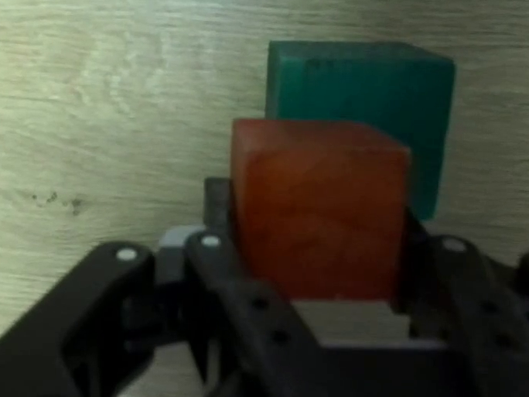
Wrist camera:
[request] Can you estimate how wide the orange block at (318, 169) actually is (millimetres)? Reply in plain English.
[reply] Around 40 mm across.
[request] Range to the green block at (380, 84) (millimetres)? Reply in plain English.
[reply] Around 160 mm.
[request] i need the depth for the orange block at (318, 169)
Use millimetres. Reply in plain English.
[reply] Around 134 mm.
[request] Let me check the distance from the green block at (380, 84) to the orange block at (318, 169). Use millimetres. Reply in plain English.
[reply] Around 43 mm, point to point.
